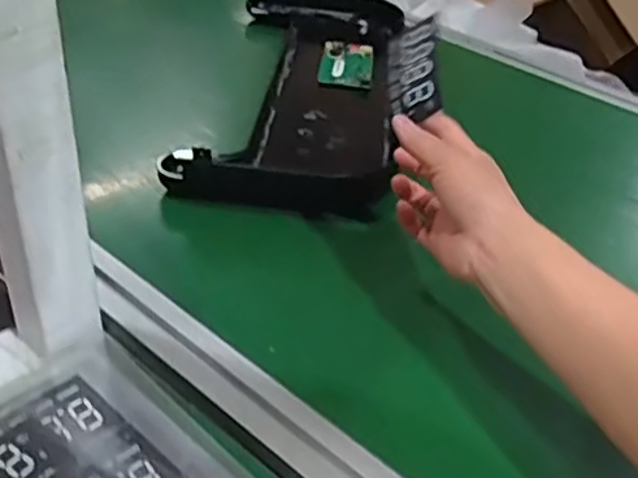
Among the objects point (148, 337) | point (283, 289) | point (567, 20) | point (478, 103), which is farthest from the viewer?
point (567, 20)

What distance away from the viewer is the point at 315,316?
0.536m

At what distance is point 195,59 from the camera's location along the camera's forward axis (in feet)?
5.273

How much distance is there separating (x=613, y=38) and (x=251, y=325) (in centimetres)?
206.4

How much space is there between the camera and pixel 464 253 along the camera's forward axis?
44.2 centimetres

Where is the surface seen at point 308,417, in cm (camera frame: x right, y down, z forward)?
(-0.6, 10.8, 45.1)

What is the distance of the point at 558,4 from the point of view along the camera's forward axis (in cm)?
229.7

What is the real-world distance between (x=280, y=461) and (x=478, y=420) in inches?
5.08

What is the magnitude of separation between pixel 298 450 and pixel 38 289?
17.8 cm

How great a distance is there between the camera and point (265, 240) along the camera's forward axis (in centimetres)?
60.8

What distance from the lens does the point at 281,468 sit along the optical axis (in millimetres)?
423

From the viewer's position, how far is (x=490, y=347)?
0.511m

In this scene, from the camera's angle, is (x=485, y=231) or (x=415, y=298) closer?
(x=485, y=231)

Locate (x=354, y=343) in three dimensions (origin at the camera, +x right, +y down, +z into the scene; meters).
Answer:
(0.024, 0.073, 0.516)

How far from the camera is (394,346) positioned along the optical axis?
51.4 centimetres

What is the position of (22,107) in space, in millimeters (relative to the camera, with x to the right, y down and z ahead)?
(-151, -67, 387)

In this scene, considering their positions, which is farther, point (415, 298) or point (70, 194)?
point (415, 298)

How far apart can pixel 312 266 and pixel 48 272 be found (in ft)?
0.678

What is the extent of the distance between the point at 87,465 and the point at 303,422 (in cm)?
12.3

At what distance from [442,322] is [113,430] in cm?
23.6

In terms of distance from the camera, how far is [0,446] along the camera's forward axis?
0.414 meters

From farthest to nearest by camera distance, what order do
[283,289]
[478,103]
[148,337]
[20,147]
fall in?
1. [478,103]
2. [283,289]
3. [148,337]
4. [20,147]

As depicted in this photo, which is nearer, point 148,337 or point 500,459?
point 500,459
